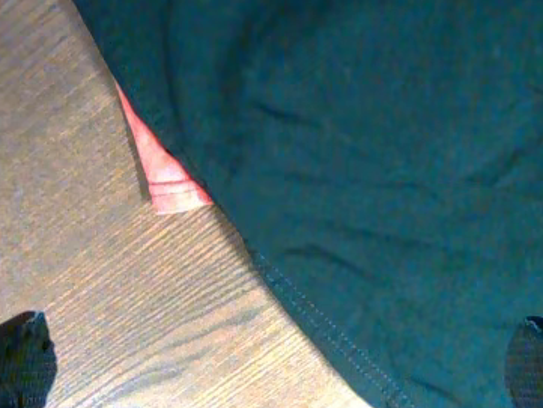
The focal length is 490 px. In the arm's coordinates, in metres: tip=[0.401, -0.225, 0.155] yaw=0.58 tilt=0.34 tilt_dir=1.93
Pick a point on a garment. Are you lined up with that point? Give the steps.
Garment: at (442, 74)
Going straight down, the gripper lands at: (258, 203)
Offset right in the picture ~ 0.088 m
Offset up in the picture ~ 0.063 m
Picture right, in the arm's axes = (cos(yaw), sin(yaw)) = (cos(0.58), sin(0.58)) = (0.836, 0.548)
Picture up, in the arm's axes = (-sin(yaw), cos(yaw)) = (-0.548, 0.836)
Move = offset right * picture right + offset up * picture up = 0.088 * (0.836, 0.548) + 0.063 * (-0.548, 0.836) = (0.039, 0.101) m
Target = tip + move = (0.401, -0.225) + (0.039, 0.101) = (0.440, -0.124) m
Length of the move = sqrt(0.039**2 + 0.101**2) = 0.108 m
Lined up (within 0.02 m)? 0.108 >= 0.02, so no
